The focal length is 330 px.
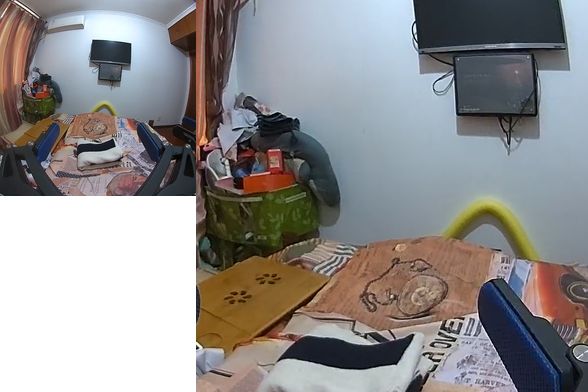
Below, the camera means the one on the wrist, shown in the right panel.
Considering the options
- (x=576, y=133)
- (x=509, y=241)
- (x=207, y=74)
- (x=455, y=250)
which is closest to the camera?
(x=455, y=250)

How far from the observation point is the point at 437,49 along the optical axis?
4.944ft

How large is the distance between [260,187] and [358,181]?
558 millimetres

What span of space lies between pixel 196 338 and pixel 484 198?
140.7cm

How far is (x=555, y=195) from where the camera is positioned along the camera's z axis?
150.1 centimetres

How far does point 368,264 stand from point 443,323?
37.3cm

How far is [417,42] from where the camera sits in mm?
1538

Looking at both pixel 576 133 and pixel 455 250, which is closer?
pixel 455 250

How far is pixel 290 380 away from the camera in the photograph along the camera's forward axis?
39.4cm

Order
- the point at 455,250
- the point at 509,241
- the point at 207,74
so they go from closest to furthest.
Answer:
the point at 455,250, the point at 509,241, the point at 207,74

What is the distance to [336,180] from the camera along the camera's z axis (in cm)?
188.9

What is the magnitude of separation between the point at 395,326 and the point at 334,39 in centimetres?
163.9

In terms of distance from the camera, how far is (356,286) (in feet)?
2.841

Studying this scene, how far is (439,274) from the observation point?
87.0 centimetres

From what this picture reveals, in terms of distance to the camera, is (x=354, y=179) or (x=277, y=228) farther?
(x=354, y=179)

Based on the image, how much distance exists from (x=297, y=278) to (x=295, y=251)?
0.270m

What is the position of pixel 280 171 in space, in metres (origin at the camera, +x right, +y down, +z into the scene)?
(-0.598, -0.132, 1.721)

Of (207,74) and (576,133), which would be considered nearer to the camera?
(576,133)

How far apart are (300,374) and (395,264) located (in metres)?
0.542

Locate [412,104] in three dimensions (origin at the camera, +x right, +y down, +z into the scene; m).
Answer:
(0.113, -0.472, 1.695)

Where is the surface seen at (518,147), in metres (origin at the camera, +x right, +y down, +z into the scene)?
(0.619, -0.230, 1.530)

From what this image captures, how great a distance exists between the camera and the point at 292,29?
1.870m

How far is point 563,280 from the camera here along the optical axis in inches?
31.12
